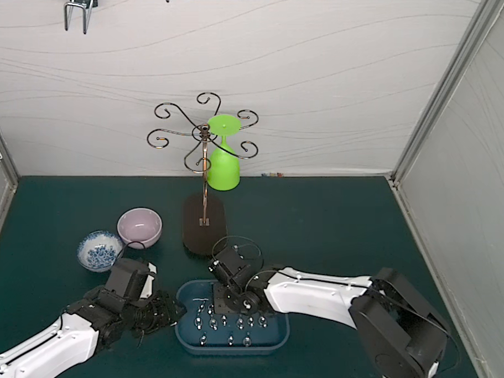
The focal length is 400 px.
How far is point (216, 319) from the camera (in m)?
0.933
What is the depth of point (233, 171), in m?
0.966
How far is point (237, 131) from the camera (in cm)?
87.2
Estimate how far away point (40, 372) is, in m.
0.508
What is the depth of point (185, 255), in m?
1.082
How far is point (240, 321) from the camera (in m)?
0.929
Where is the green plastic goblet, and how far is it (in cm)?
(223, 165), 94.7 cm
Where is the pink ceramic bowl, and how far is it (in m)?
(138, 227), 1.070 m
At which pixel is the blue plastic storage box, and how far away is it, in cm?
(202, 329), 91.2 cm
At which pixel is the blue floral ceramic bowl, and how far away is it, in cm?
(100, 250), 105.1 cm
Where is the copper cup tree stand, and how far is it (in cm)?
(206, 213), 107.8 cm
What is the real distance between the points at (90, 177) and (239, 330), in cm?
65.0
